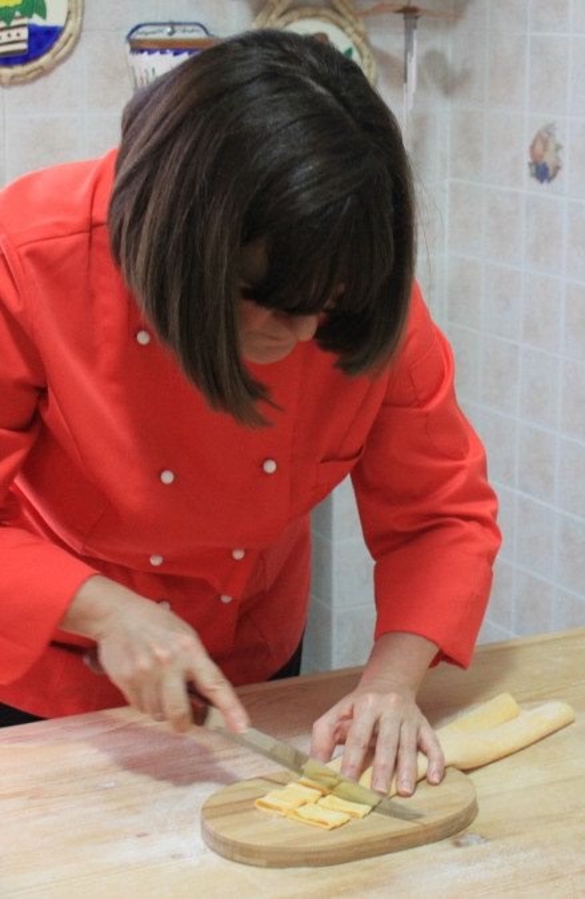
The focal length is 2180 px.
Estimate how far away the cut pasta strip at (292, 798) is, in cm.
191.1
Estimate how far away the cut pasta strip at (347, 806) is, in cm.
190.5
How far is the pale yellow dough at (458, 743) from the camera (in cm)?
201.0
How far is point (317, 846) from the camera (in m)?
1.870
